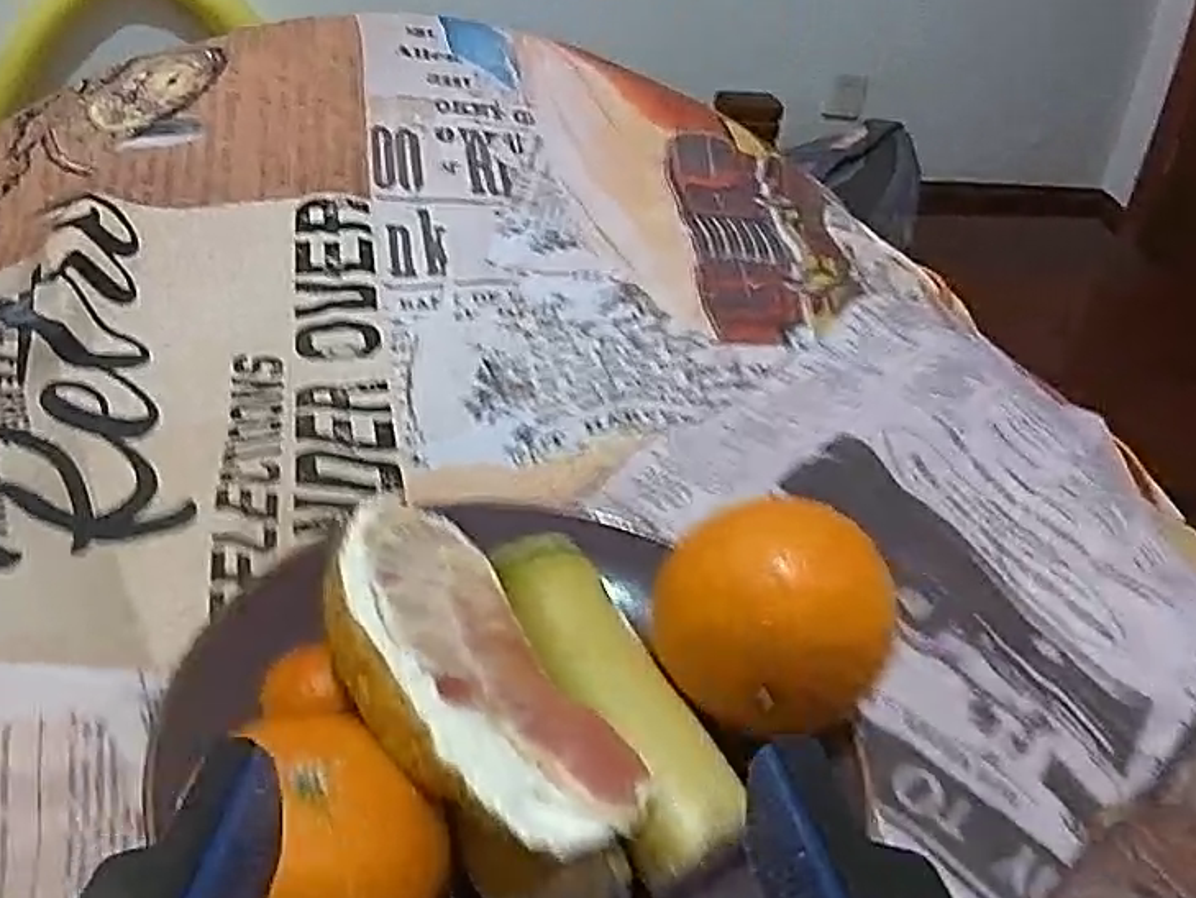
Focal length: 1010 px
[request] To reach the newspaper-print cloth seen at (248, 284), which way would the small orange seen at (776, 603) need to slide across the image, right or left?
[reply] left
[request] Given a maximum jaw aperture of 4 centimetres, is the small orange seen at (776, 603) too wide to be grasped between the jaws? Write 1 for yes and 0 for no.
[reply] 1
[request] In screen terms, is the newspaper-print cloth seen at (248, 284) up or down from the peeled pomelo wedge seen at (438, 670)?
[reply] up
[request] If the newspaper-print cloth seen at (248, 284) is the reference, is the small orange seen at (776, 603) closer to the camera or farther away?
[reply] closer
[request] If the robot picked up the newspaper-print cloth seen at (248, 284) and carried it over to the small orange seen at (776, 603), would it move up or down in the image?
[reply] down
